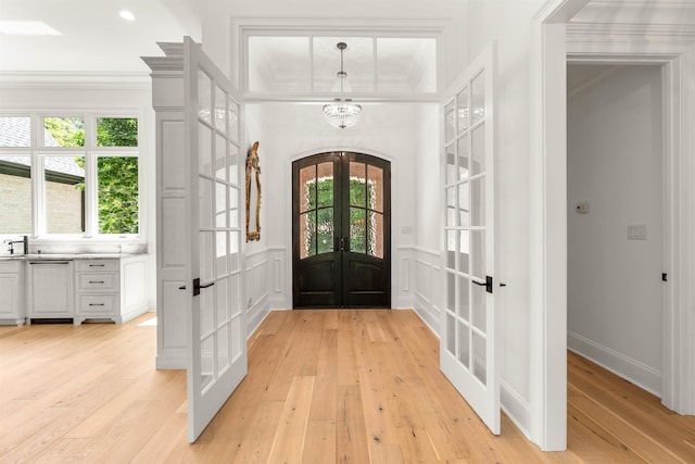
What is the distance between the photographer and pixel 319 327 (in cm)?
430

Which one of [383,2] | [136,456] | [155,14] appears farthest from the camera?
[155,14]

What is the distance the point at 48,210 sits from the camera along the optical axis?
5012 millimetres

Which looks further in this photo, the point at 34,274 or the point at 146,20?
the point at 34,274

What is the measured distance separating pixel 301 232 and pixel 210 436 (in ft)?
11.5

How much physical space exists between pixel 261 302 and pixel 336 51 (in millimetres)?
3190

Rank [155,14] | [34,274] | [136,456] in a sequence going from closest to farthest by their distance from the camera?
[136,456], [155,14], [34,274]

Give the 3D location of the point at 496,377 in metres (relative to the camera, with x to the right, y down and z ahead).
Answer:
(0.88, 0.86, 2.02)

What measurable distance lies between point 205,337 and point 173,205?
1.40 meters

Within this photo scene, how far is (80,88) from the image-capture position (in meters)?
4.99

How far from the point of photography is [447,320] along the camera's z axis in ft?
9.08

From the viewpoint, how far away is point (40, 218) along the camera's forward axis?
4.98 m

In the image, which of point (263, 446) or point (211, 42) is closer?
point (263, 446)

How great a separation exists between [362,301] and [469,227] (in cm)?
323

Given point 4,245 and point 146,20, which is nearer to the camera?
point 146,20

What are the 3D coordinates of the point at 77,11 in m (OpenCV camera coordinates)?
(-2.79, -2.28, 3.54)

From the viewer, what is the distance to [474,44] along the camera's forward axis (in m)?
2.81

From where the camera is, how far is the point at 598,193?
10.3 ft

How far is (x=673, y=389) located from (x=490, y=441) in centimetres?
141

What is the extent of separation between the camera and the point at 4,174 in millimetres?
4898

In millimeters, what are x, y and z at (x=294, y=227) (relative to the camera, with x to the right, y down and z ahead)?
(-811, -67, 5281)

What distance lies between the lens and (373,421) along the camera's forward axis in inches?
86.7

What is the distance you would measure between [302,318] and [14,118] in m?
5.12
